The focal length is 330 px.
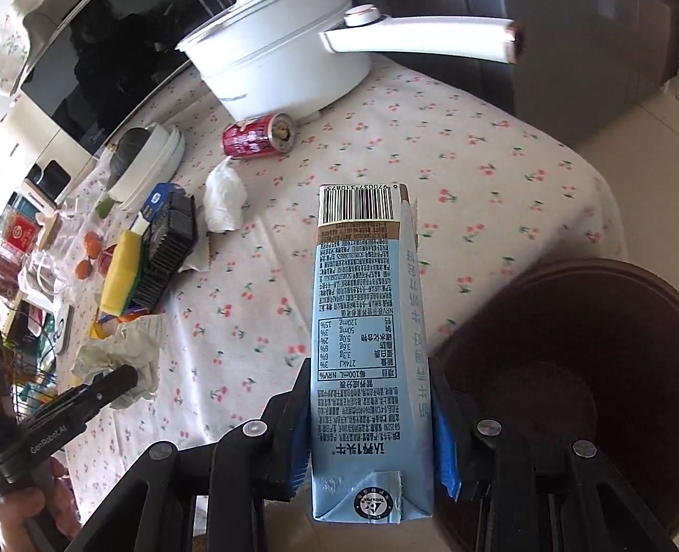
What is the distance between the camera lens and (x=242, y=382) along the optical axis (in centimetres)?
23.5

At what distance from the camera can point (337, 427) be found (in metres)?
0.09

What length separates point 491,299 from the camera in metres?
0.20

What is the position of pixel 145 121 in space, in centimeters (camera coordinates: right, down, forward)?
(-37.8, -29.3, 49.1)

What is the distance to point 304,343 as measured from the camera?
0.746 feet

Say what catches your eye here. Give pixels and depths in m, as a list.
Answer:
- blue carton (365, 335): 0.099 m
- brown bin (634, 362): 0.217 m

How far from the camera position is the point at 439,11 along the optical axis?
35.5 centimetres

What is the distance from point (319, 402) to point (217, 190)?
271mm

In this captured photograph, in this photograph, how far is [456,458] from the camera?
0.07 meters

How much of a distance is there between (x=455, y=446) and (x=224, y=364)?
0.732 ft

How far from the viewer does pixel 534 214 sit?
0.656ft

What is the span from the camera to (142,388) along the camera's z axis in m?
0.20

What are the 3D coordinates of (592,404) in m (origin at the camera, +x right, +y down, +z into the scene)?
(0.367, 0.190, 0.344)

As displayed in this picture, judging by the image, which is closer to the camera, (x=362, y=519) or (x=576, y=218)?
(x=362, y=519)

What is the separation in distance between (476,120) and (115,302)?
40.3 centimetres

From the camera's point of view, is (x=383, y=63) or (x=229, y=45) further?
(x=383, y=63)

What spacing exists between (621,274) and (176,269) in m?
0.40
